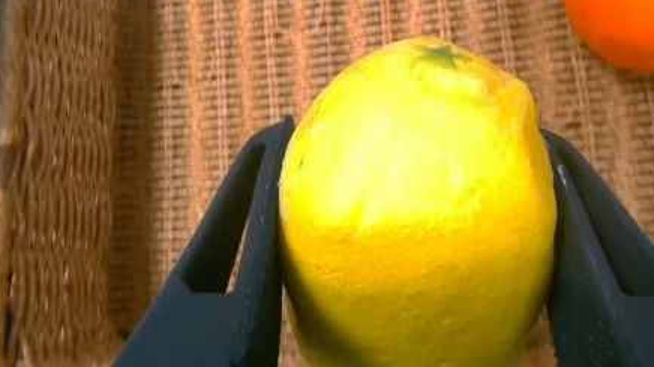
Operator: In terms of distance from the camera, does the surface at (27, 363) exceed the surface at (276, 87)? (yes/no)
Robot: No
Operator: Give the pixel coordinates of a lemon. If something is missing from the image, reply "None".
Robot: (416, 213)
